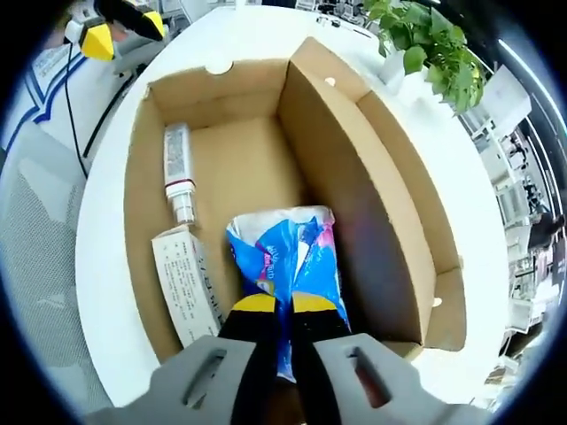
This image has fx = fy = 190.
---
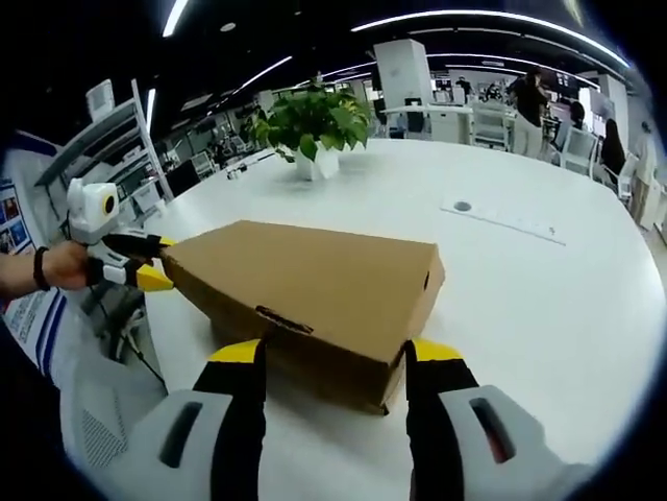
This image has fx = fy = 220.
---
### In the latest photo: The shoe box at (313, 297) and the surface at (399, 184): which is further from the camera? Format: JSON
{"result": "surface at (399, 184)"}

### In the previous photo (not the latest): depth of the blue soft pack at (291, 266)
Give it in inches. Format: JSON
{"result_in": 4.1}

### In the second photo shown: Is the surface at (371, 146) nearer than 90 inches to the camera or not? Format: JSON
{"result": true}

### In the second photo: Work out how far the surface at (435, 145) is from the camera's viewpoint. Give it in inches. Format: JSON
{"result_in": 30.3}

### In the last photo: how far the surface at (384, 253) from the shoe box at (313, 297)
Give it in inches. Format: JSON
{"result_in": 2.8}

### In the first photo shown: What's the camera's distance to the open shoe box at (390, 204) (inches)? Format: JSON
{"result_in": 4.6}

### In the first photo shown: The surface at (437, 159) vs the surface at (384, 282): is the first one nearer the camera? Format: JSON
{"result": false}

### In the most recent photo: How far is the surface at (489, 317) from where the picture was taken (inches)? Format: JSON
{"result_in": 8.1}

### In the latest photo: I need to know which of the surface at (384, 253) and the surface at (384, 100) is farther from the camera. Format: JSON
{"result": "surface at (384, 100)"}

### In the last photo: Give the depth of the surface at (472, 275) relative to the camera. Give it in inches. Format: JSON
{"result_in": 10.3}

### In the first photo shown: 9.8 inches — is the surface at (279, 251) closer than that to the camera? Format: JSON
{"result": true}

